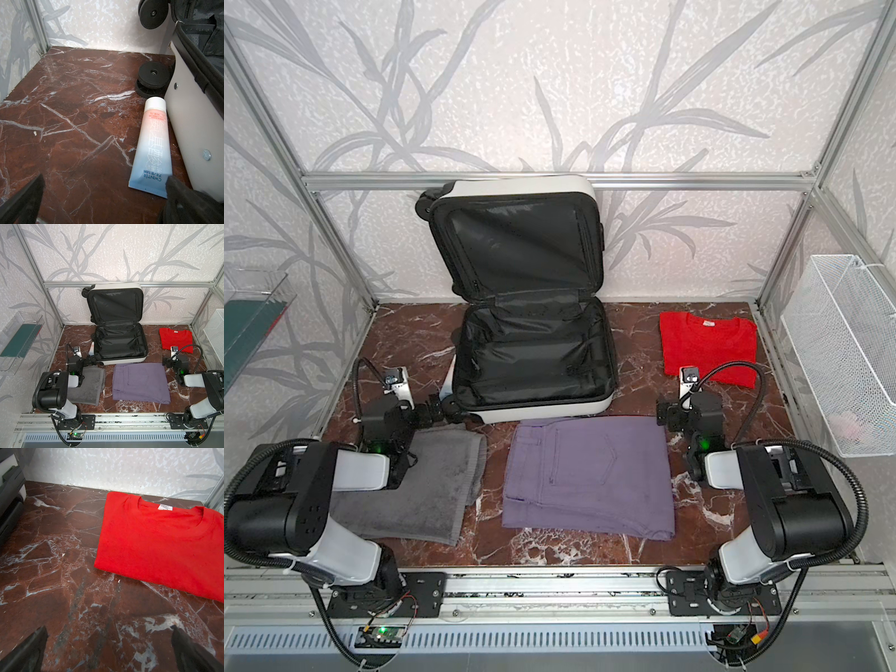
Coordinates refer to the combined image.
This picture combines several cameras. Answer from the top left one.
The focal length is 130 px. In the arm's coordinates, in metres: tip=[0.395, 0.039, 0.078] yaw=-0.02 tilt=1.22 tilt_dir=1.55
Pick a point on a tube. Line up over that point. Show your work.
Tube: pixel (153, 143)
Going straight down, the gripper lands at: (104, 203)
Offset right in the image: about 0.067 m
Offset up in the image: about 0.058 m
Image right, in the arm's axes = (cos(yaw), sin(yaw)) = (cos(-0.02), sin(-0.02)) = (1.000, -0.020)
Image up, in the arm's axes = (-sin(yaw), cos(yaw)) = (0.020, 1.000)
Move = offset right * image right + offset up * image up = 0.067 * (1.000, -0.020) + 0.058 * (0.020, 1.000) = (0.068, 0.057) m
Target = tip + move = (0.395, 0.039) + (0.068, 0.057) = (0.463, 0.096) m
Distance to move = sqrt(0.068^2 + 0.057^2) = 0.089 m
Already lined up (within 0.02 m)? 0.089 >= 0.02, so no
